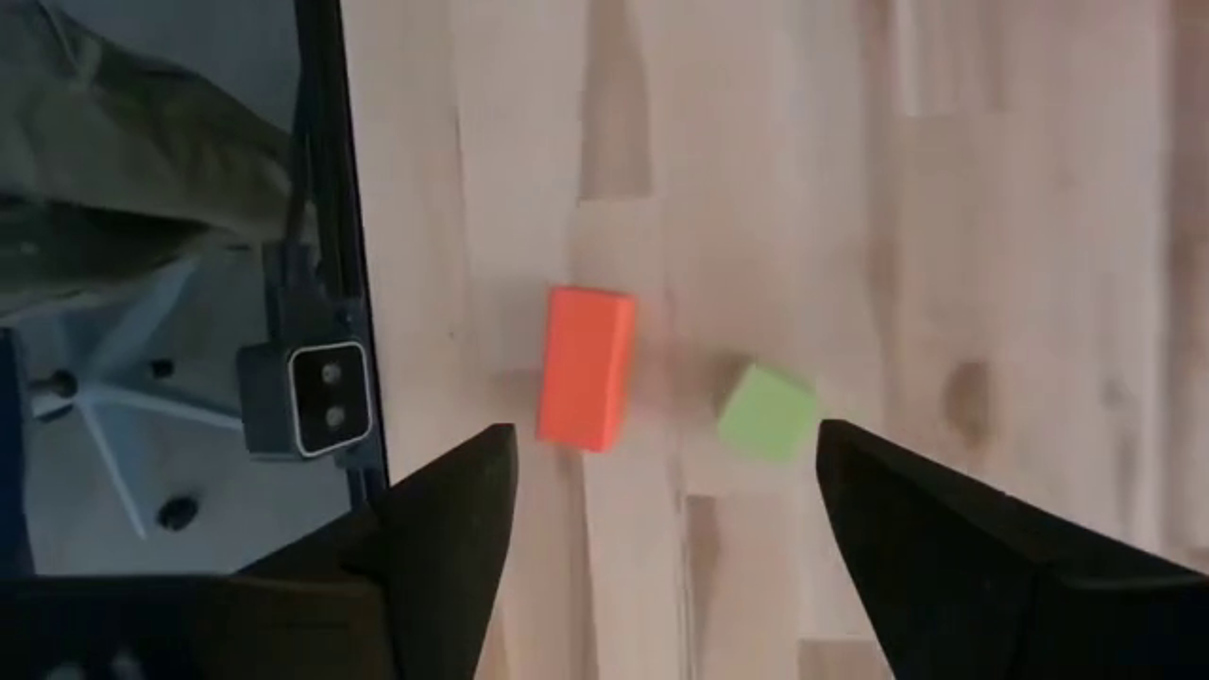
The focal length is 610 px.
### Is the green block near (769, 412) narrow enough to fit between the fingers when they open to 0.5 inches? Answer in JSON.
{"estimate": false}

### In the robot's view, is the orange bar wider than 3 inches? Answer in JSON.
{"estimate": false}

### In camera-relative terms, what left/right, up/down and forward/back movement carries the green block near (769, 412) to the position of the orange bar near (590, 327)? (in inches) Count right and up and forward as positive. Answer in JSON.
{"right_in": -2.6, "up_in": 1.2, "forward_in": 0.5}

